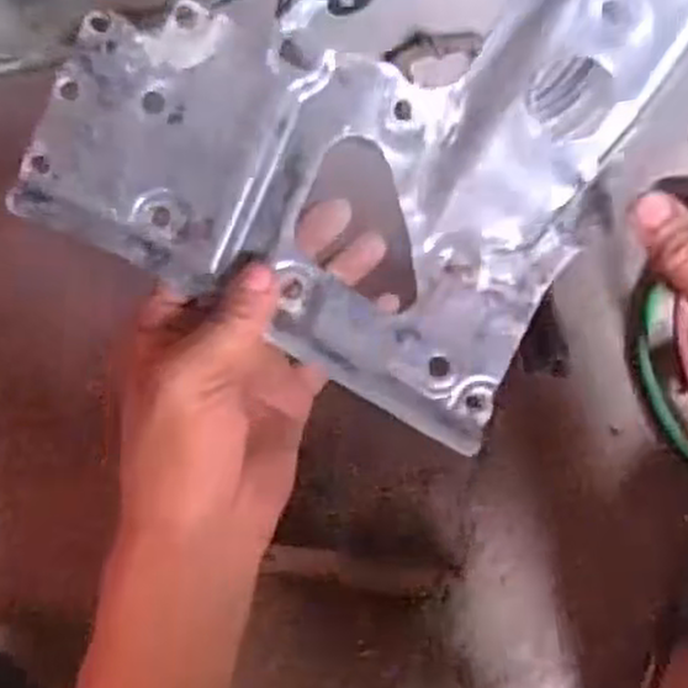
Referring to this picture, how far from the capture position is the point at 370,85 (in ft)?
1.298

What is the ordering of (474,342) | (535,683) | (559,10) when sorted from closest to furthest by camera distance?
1. (559,10)
2. (474,342)
3. (535,683)

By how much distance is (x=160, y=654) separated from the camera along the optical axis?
341mm

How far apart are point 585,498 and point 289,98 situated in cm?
54.0

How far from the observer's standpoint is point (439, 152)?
403 mm

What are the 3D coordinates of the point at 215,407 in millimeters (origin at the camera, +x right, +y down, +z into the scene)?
(-50, 24, 352)

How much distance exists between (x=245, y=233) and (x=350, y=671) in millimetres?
495

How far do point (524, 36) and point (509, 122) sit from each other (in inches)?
1.44

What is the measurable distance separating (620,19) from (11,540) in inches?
28.28

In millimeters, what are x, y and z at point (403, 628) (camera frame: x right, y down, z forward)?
(50, 237, 773)

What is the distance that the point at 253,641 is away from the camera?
2.562ft

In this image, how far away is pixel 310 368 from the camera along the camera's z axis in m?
0.402

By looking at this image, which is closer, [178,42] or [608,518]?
[178,42]

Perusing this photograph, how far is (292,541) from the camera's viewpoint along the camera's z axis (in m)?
0.792

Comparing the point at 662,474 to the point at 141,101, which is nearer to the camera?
the point at 141,101

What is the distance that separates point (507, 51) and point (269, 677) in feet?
1.898

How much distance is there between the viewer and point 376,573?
78.4 centimetres

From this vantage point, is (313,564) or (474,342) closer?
(474,342)

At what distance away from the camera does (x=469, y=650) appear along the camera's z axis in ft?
2.484

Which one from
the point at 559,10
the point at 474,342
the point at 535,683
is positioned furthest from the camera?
the point at 535,683

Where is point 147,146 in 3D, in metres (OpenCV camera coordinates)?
(-0.087, -0.088, 0.397)

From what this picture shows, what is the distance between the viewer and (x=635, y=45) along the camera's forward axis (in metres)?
0.368

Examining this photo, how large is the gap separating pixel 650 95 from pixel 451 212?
9.7 cm
